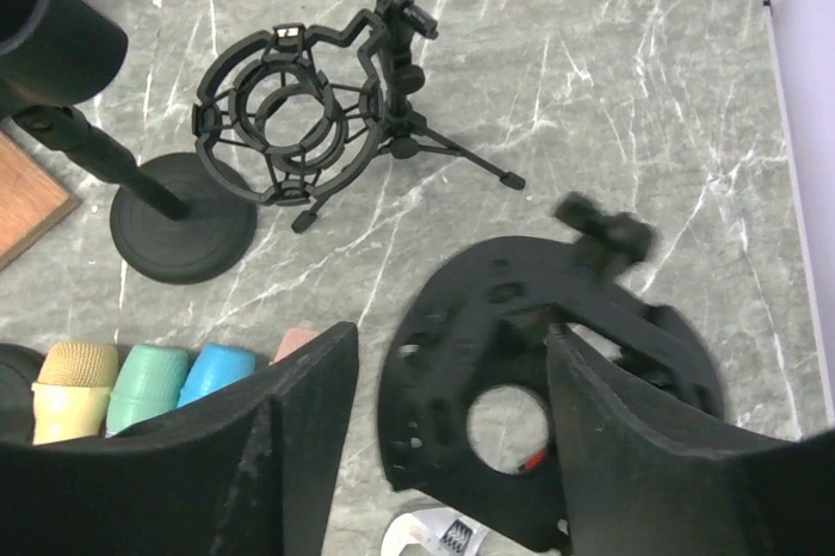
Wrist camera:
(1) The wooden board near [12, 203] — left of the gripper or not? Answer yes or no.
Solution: yes
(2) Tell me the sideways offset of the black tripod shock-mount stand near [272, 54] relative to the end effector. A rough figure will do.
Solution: 93 mm to the left
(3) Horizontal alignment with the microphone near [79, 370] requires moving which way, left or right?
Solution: left
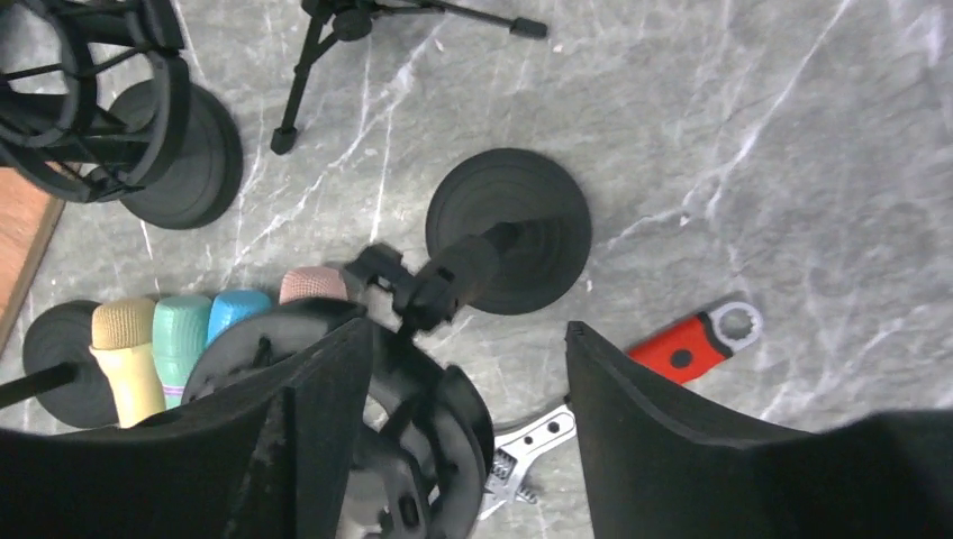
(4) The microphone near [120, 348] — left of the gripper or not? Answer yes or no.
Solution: yes
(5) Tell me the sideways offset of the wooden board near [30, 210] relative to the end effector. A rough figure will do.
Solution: 356 mm to the left
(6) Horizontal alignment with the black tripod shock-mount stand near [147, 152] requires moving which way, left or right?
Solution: left
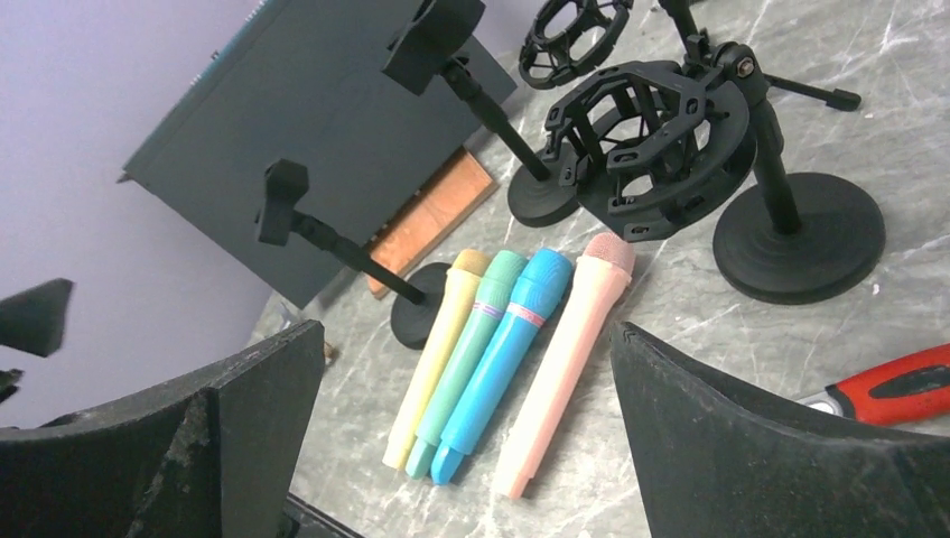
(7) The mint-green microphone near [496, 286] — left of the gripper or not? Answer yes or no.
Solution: no
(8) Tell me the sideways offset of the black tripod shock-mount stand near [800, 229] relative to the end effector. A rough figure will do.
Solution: 235 mm to the right
